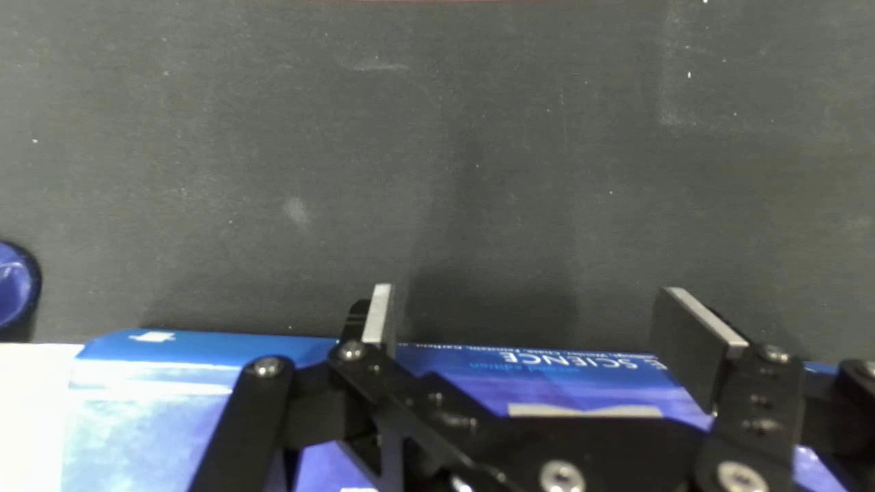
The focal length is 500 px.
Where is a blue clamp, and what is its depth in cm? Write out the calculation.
Pixel: (14, 283)
Endpoints: (20, 247), (20, 341)
Size in the image = 341 − 247 = 94 px
Real size ≈ 3.3 cm
Depth = focal length × real size / size in the image = 500 × 3.3 / 94 = 17.6 cm
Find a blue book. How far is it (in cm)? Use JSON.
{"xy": [560, 392], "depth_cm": 15.5}
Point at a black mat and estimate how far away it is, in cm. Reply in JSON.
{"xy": [478, 171], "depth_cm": 18.7}
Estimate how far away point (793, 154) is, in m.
0.196
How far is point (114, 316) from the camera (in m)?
0.176
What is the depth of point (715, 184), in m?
0.194
